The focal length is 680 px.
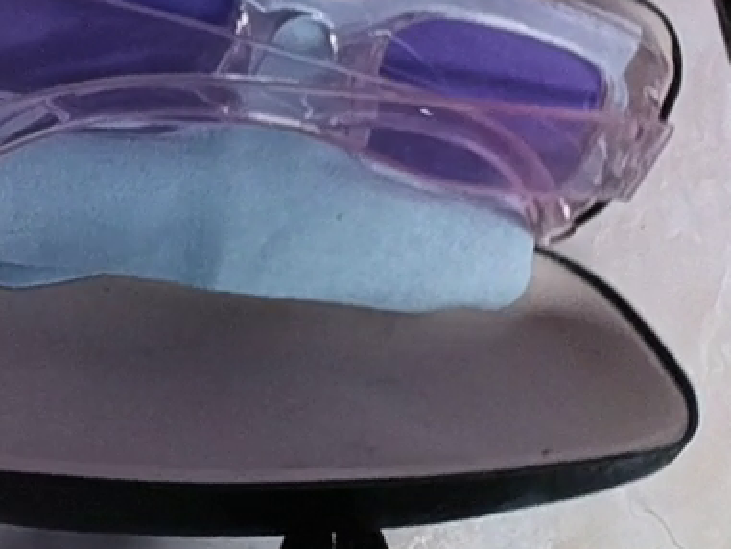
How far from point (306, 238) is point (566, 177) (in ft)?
0.15

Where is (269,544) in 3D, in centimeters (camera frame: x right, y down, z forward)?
(-1.8, 5.3, 12.5)

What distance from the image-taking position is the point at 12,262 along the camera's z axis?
0.308 ft

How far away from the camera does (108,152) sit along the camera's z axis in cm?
9.0

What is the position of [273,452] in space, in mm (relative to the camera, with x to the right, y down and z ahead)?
(-11, 22, 82)

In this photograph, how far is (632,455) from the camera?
0.10m

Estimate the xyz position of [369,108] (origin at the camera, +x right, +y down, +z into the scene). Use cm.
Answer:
(0.1, -2.4, 9.6)

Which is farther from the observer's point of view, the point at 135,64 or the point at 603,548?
the point at 603,548

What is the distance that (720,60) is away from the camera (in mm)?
211

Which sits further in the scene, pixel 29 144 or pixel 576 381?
pixel 576 381

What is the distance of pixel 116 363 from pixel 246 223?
2.9 centimetres

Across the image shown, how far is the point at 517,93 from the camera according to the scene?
98 millimetres

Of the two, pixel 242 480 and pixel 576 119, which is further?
pixel 576 119

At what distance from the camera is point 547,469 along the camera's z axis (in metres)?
0.09

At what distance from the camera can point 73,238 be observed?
95mm

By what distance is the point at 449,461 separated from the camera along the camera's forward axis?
8.7 cm

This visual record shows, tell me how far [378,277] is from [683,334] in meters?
0.12

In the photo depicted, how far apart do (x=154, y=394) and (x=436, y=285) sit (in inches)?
1.94

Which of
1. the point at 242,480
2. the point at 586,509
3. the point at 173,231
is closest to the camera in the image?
the point at 242,480

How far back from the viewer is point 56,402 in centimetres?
8.2

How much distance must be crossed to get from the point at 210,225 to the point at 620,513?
0.442ft

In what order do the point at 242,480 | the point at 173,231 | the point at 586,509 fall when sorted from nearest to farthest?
the point at 242,480 → the point at 173,231 → the point at 586,509
